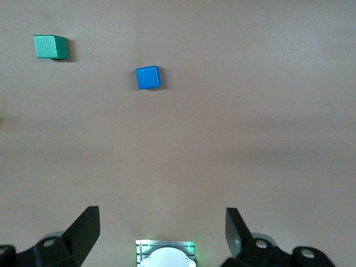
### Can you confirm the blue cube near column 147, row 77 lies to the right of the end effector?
No

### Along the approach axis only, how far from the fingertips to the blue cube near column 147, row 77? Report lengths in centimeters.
Roughly 37.2 centimeters ahead of the tips.

